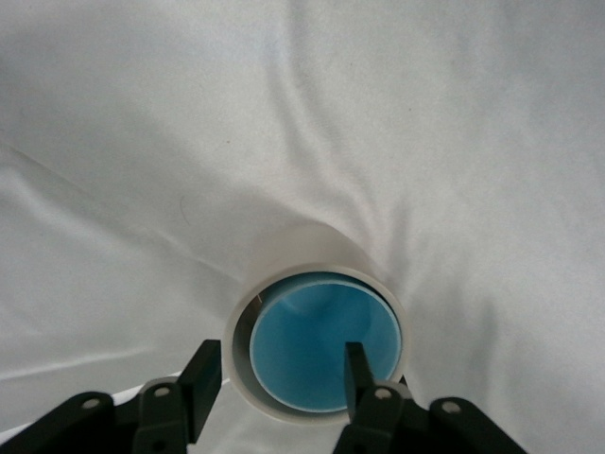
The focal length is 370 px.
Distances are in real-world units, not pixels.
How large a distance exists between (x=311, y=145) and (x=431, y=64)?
8.9 cm

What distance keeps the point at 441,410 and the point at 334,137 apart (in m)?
0.173

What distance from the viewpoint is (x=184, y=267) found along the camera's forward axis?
25.5cm

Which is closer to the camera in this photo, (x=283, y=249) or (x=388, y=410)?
(x=388, y=410)

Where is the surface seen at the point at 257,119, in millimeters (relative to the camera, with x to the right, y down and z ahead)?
(-30, -70, 229)

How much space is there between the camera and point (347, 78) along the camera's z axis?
225 millimetres

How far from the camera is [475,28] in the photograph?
0.221 m

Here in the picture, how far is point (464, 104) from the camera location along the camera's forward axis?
23.4 cm

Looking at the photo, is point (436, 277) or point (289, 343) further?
point (436, 277)

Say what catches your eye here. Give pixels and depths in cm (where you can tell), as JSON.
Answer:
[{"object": "white mug", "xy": [302, 256]}, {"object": "blue cup", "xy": [325, 346], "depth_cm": 22.7}]

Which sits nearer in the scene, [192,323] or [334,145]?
[334,145]

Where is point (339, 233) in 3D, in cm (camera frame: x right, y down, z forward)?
(2.4, 0.1, 25.4)

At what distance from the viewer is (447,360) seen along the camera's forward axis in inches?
11.40

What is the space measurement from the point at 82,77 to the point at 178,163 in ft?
0.239

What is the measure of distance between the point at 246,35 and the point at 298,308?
0.175m

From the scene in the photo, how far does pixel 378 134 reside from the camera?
236mm

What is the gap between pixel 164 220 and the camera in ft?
0.803

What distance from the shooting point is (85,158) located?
230 millimetres
